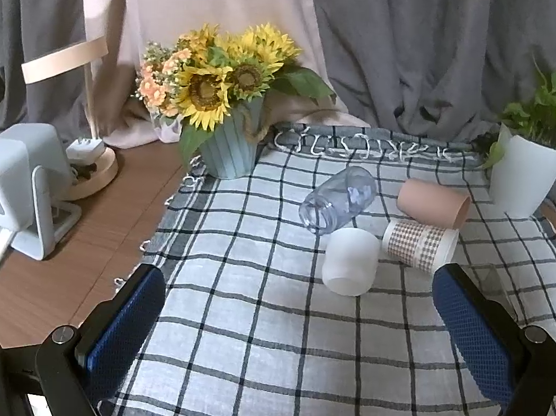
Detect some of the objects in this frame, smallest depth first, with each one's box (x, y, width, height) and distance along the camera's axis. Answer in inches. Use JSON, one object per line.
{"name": "white cup", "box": [321, 227, 59, 69], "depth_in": 13.9}
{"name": "checkered paper cup", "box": [383, 220, 76, 54], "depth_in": 14.8}
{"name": "sunflower bouquet", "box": [137, 24, 197, 137], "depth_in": 16.3}
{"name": "brown cup", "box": [397, 179, 74, 51], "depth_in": 17.6}
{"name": "plastic bottle", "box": [299, 167, 79, 68], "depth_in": 19.6}
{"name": "blue ribbed vase", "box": [199, 97, 64, 82], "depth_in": 21.9}
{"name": "wooden desk lamp", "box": [22, 37, 96, 164], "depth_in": 22.8}

